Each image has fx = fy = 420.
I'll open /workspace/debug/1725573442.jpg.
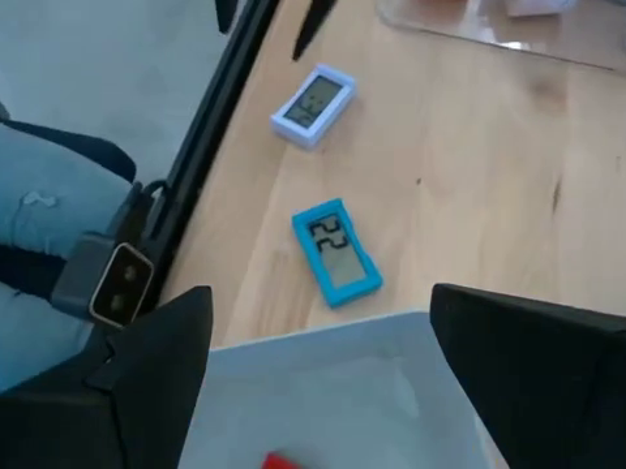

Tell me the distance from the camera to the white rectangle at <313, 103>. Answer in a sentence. From where the picture was taken, the white rectangle at <313, 103> is about 12.2 in away.
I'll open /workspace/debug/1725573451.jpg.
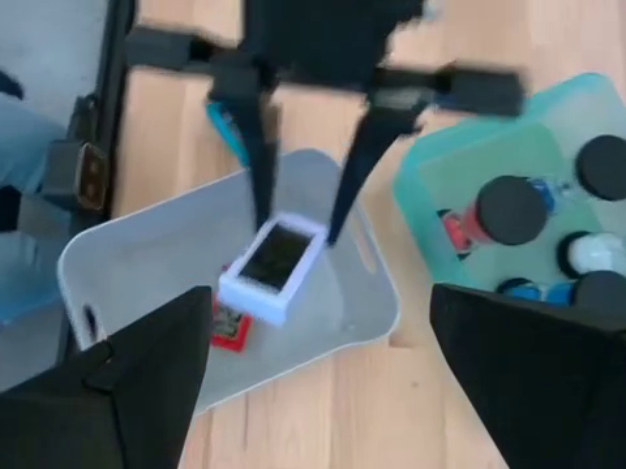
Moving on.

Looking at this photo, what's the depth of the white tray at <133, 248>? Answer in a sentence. In this image, the depth of the white tray at <133, 248> is roughly 13.1 in.
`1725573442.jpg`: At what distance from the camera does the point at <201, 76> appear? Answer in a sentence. The z-distance from the camera to the point at <201, 76> is 54.2 in.
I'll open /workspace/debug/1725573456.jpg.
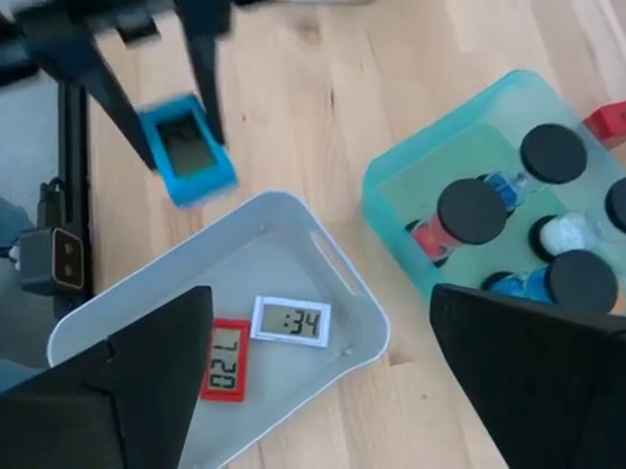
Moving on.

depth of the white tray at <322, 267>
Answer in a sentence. The white tray at <322, 267> appears at a camera distance of 13.4 in.
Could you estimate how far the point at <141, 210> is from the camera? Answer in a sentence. From the lens, the point at <141, 210> is about 14.6 in away.
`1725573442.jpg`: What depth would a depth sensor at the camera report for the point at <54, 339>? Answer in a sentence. Relative to the camera, the point at <54, 339> sits at a depth of 20.6 in.
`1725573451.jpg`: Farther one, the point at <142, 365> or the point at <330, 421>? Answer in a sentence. Of the point at <142, 365> and the point at <330, 421>, the more distant from the viewpoint is the point at <330, 421>.
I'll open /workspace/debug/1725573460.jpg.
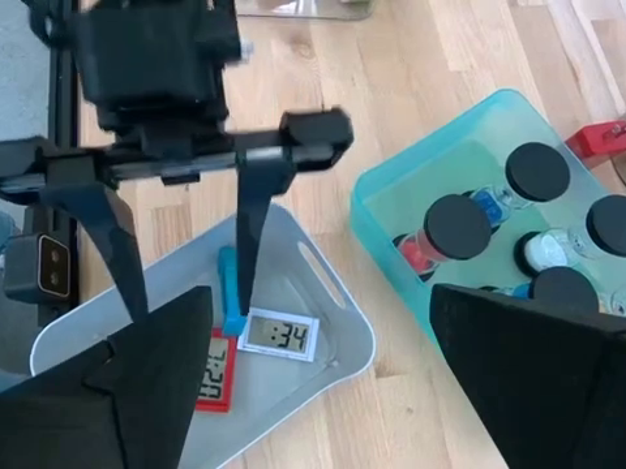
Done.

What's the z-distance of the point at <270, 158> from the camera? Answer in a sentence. Looking through the camera, the point at <270, 158> is about 7.9 in away.
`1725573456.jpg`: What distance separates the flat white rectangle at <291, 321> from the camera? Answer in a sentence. From where the picture was taken, the flat white rectangle at <291, 321> is about 13.5 in away.
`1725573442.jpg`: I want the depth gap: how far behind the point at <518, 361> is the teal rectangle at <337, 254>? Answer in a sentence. Relative to the point at <518, 361>, the teal rectangle at <337, 254> is further back by 7.4 in.
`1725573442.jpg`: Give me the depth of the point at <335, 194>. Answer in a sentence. Looking through the camera, the point at <335, 194> is about 11.5 in away.
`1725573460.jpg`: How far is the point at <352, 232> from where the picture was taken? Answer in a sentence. The point at <352, 232> appears at a camera distance of 15.4 in.
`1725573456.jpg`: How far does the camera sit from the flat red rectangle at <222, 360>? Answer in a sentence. The flat red rectangle at <222, 360> appears at a camera distance of 13.0 in.
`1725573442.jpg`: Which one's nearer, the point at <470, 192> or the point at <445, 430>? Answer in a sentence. From the camera's viewpoint, the closer of the point at <470, 192> and the point at <445, 430> is the point at <445, 430>.
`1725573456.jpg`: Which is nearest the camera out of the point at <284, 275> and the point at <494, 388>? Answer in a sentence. Of the point at <284, 275> and the point at <494, 388>, the camera is closer to the point at <494, 388>.
